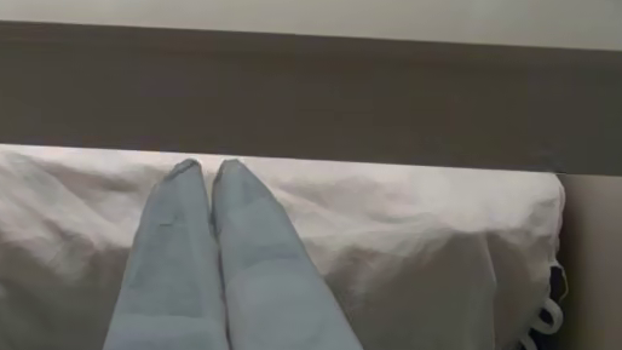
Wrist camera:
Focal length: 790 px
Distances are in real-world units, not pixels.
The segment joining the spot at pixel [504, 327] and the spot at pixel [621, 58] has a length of 387 mm.
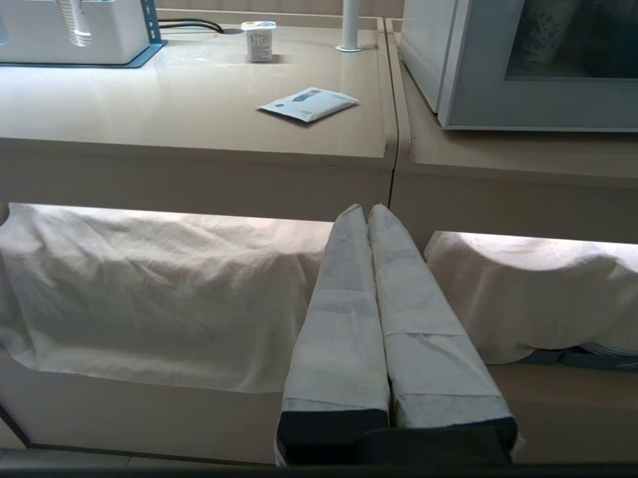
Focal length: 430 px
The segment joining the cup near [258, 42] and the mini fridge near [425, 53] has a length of 322 mm.
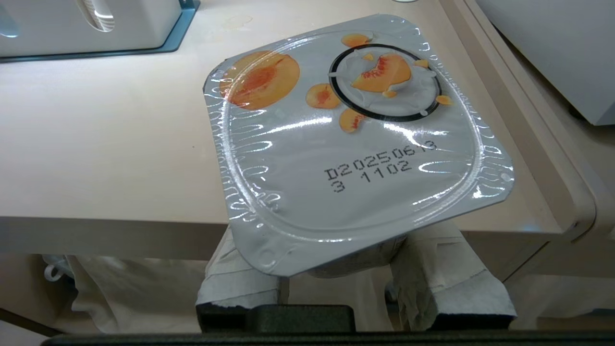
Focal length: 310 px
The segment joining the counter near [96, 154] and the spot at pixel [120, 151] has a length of 26 mm.
